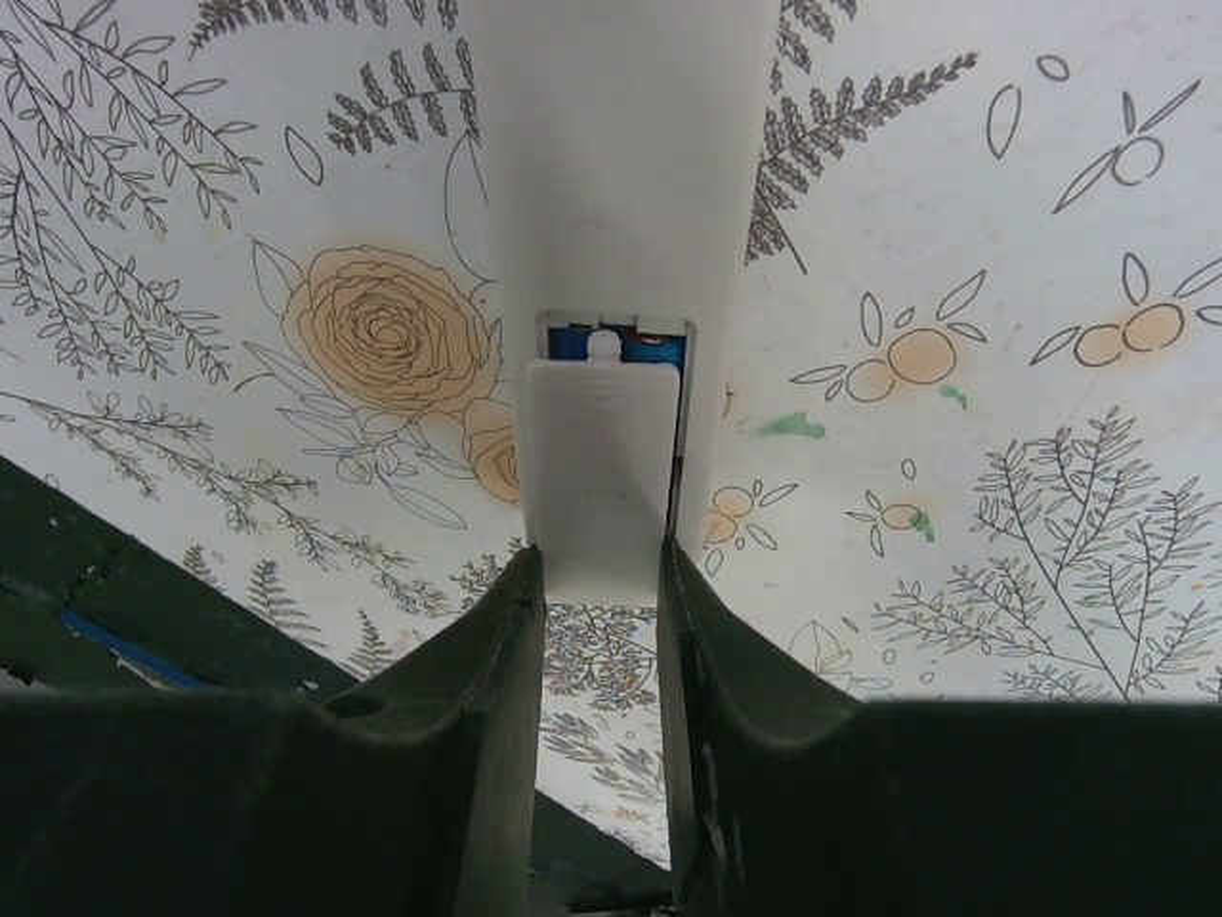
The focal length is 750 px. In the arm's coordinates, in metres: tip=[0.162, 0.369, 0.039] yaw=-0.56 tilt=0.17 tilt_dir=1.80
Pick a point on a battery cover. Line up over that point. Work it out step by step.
Battery cover: pixel (598, 459)
Where the gripper would land: (604, 562)
Error right in the image ≈ 0.000 m
Error up in the image ≈ 0.028 m
Image right, in the arm's axes = (cos(yaw), sin(yaw)) = (cos(-0.56), sin(-0.56)) = (0.847, -0.531)
Image up, in the arm's axes = (-sin(yaw), cos(yaw)) = (0.531, 0.847)
Move = error right × image right + error up × image up = 0.000 × (0.847, -0.531) + 0.028 × (0.531, 0.847) = (0.015, 0.024) m
Goal = tip + move = (0.162, 0.369) + (0.015, 0.024) = (0.177, 0.393) m
Length of the move = √(0.015² + 0.024²) = 0.028 m
Lined up to begin with (within 0.02 m)? 0.028 ≥ 0.02, so no
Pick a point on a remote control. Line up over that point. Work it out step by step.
Remote control: pixel (611, 191)
Where the gripper would land: (604, 562)
Error right in the image ≈ 0.002 m
Error up in the image ≈ 0.076 m
Image right, in the arm's axes = (cos(yaw), sin(yaw)) = (cos(-0.56), sin(-0.56)) = (0.847, -0.531)
Image up, in the arm's axes = (-sin(yaw), cos(yaw)) = (0.531, 0.847)
Move = error right × image right + error up × image up = 0.002 × (0.847, -0.531) + 0.076 × (0.531, 0.847) = (0.042, 0.063) m
Goal = tip + move = (0.162, 0.369) + (0.042, 0.063) = (0.204, 0.432) m
Length of the move = √(0.042² + 0.063²) = 0.076 m
Lined up to begin with (within 0.02 m)? 0.076 ≥ 0.02, so no
